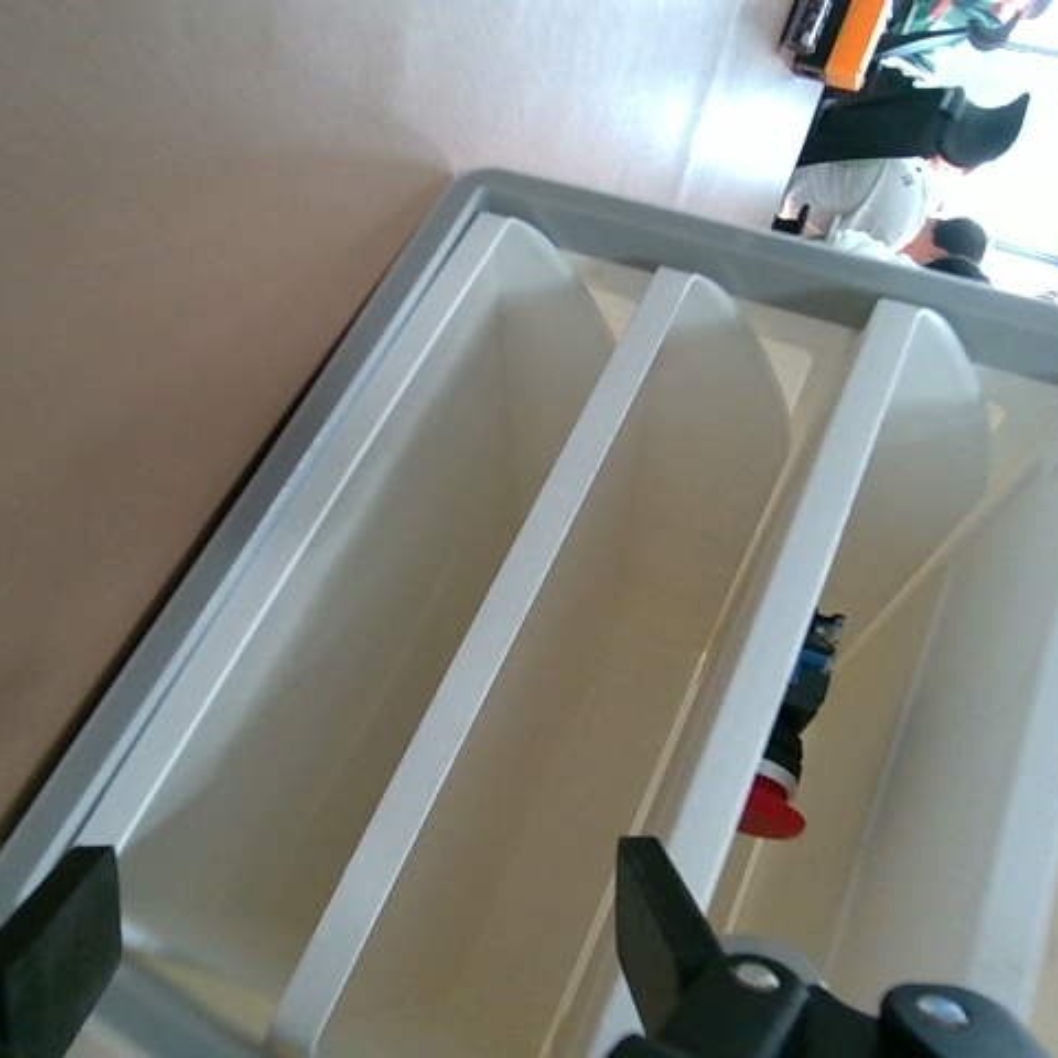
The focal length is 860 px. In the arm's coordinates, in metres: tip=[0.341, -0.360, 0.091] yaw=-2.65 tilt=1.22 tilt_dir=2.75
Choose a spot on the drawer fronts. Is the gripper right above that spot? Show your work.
Drawer fronts: at (364, 937)
Spot straight below the gripper: (15, 650)
Offset right in the picture ≈ -0.006 m, after correcting for the viewing angle (in raw pixels, the point is right of the landing spot)
Offset up in the picture ≈ -0.042 m
Picture right, in the arm's axes = (cos(yaw), sin(yaw)) = (cos(-2.65), sin(-2.65)) = (-0.882, -0.472)
Picture up, in the arm's axes = (-sin(yaw), cos(yaw)) = (0.472, -0.882)
Move = offset right × picture right + offset up × picture up = -0.006 × (-0.882, -0.472) + (-0.042) × (0.472, -0.882) = (-0.015, 0.040) m
New position = tip + move = (0.341, -0.360) + (-0.015, 0.040) = (0.326, -0.320) m
Distance to move = √((-0.015)² + 0.040²) = 0.043 m
Lined up (within 0.02 m)? 0.043 ≥ 0.02, so no
